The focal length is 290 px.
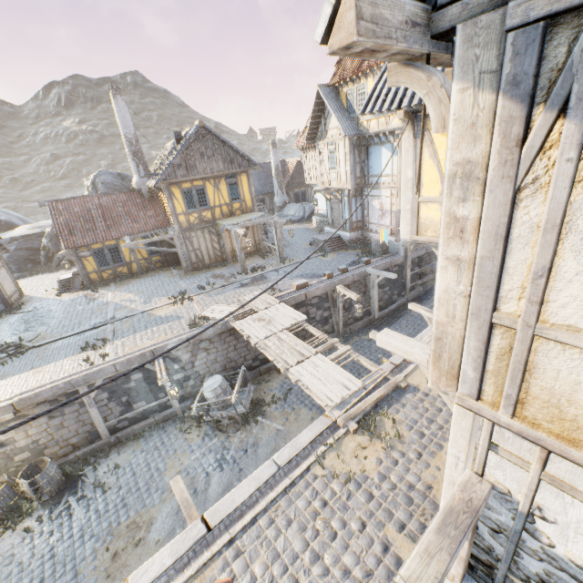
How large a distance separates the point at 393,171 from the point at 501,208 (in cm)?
1671

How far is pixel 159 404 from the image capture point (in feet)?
41.4

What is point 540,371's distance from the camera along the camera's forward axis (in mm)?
2213

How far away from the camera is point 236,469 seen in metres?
10.3

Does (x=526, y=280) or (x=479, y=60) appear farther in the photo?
(x=526, y=280)

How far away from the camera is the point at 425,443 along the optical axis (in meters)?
6.76

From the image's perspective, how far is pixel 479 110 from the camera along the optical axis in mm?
1924

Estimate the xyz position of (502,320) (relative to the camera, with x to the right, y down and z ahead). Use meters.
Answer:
(1.64, 0.22, 2.26)

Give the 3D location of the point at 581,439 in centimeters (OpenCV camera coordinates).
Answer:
(216, 110, 217)

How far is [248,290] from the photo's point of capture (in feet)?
53.2

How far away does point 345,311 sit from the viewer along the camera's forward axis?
54.5 feet

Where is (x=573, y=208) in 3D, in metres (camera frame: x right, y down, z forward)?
(1.69, -0.50, 1.75)

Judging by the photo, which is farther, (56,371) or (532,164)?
(56,371)

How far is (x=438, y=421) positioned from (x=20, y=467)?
14.4 metres

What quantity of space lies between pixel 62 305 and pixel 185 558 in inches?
706

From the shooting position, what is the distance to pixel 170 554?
5.34 m

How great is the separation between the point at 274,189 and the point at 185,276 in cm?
1737

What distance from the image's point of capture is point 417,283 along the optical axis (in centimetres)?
1906

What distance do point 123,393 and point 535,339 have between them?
13576 mm

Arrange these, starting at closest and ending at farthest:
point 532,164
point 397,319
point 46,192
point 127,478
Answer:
point 532,164
point 127,478
point 397,319
point 46,192

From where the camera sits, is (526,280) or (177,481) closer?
(526,280)

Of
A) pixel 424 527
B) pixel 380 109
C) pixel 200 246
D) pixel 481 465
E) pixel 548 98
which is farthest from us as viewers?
pixel 200 246

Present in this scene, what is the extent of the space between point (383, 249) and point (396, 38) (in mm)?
16879
